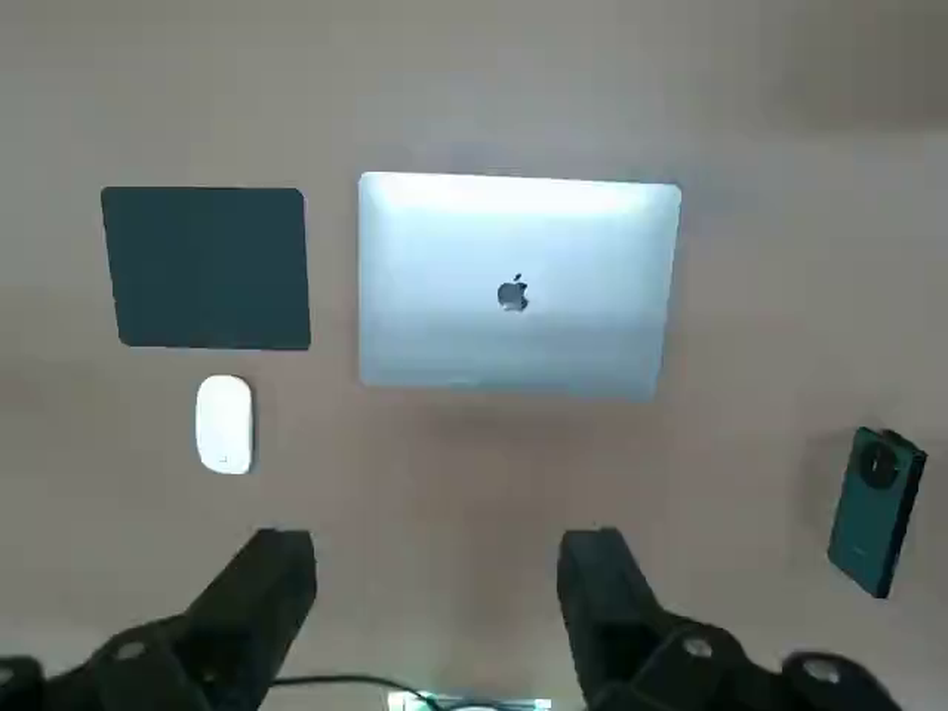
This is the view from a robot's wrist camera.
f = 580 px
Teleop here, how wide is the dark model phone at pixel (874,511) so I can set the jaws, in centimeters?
6.9 cm.
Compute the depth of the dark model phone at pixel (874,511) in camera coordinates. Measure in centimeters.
56.5 cm.
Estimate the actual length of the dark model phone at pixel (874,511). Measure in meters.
0.160 m.
